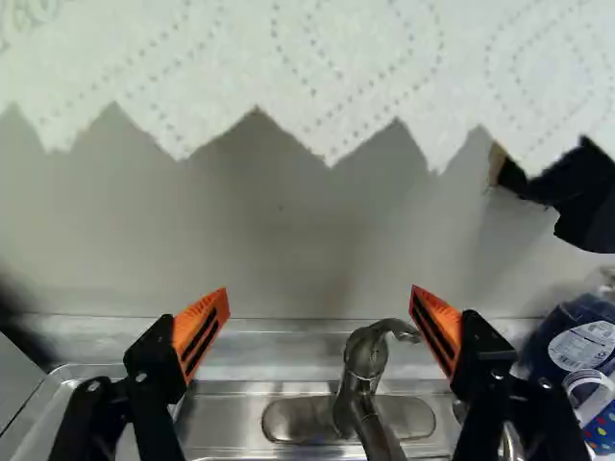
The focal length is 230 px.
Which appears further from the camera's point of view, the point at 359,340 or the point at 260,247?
the point at 260,247

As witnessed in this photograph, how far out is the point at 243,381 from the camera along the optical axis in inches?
15.36

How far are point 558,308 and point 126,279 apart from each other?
0.646 metres

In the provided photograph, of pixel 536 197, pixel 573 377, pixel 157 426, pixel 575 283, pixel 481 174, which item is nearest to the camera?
pixel 157 426

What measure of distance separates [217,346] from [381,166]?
36.8 cm

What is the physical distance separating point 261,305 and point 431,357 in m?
0.312

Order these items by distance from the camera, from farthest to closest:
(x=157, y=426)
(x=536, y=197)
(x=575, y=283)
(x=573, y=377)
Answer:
(x=575, y=283) > (x=573, y=377) > (x=536, y=197) > (x=157, y=426)

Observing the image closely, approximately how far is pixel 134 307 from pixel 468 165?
50.6 cm

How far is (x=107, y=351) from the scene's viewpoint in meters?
0.372

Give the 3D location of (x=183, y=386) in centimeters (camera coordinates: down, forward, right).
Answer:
(7.9, 12.2, -7.1)

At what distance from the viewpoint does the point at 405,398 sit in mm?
371

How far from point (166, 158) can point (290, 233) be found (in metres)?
0.156

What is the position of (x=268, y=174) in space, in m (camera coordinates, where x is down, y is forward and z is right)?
(-0.072, 0.251, -0.052)

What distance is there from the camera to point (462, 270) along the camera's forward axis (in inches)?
13.27

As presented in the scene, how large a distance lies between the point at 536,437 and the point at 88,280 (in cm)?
48.6

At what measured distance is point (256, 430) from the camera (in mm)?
334

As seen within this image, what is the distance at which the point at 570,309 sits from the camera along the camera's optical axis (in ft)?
1.080

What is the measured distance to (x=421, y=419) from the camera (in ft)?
1.143

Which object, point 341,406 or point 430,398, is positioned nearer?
point 341,406

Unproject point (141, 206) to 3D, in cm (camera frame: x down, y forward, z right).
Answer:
(-4.0, 26.9, -20.5)

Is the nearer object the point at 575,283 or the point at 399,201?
the point at 399,201

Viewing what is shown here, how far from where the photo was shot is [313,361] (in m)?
0.401

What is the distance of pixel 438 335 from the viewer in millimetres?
137
